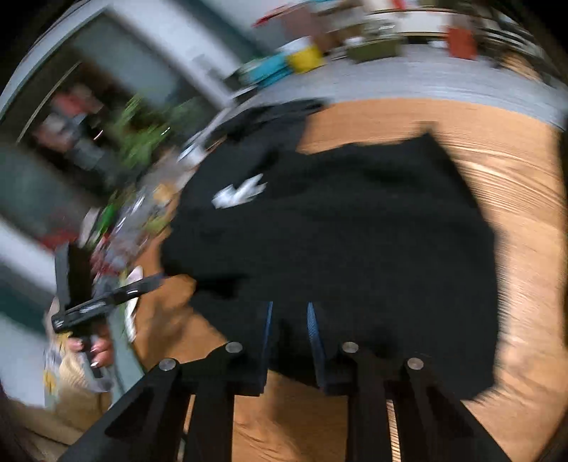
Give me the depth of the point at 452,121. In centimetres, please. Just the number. 24.4
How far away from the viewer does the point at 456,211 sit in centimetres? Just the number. 17.0
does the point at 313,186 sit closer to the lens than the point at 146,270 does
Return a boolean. true
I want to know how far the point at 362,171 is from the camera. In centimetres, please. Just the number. 25.9
